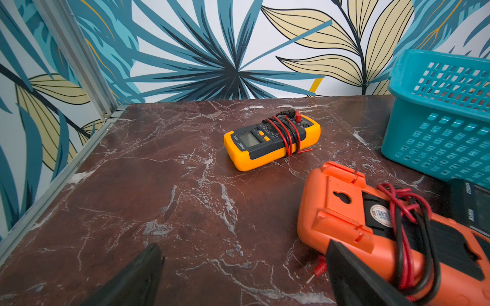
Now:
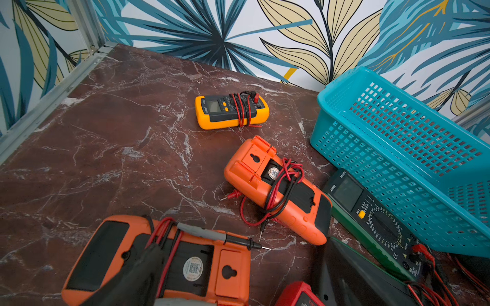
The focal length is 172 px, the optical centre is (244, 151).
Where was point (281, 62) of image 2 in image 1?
[304, 75]
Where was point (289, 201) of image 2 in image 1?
[440, 264]
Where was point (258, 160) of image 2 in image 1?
[348, 199]
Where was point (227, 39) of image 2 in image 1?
[240, 68]
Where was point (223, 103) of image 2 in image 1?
[260, 133]
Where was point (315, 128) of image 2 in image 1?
[389, 133]
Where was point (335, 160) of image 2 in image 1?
[438, 169]
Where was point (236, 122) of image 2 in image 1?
[283, 151]
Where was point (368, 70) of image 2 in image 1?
[419, 51]
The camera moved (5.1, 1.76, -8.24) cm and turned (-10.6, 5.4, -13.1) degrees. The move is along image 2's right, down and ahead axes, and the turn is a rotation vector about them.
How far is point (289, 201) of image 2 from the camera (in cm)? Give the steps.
In image 1: (440, 264)
Lens distortion: small, but non-square pixels can throw off triangulation
Depth by eye ~ 23.7 cm
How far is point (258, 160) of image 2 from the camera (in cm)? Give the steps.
In image 1: (348, 199)
Lens distortion: small
Without the rotation = (348, 199) rotated by (10.6, -5.4, 13.1) degrees = (315, 183)
Shift in x = 315 - 258 = 57 px
Pixels from centre = 315 - 244 = 71 px
Depth = (focal length * move right - pixels from centre * move ahead) / shift = (172 * 5.1 - 71 * (-8.24)) / 57 = (877.2 - (-585.04)) / 57 = 1462.24 / 57 = 25.7 cm
